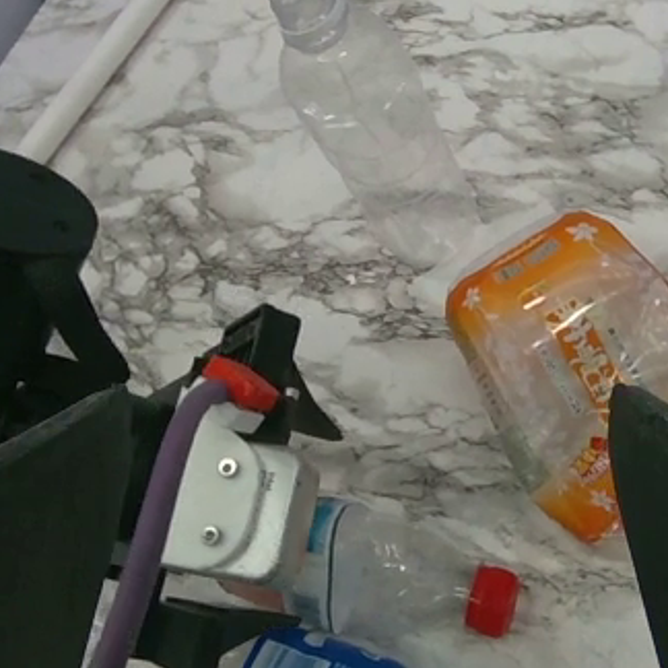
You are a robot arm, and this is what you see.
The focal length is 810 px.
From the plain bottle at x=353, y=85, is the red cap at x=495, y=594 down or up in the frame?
down
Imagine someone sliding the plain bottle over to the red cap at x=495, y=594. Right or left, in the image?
right
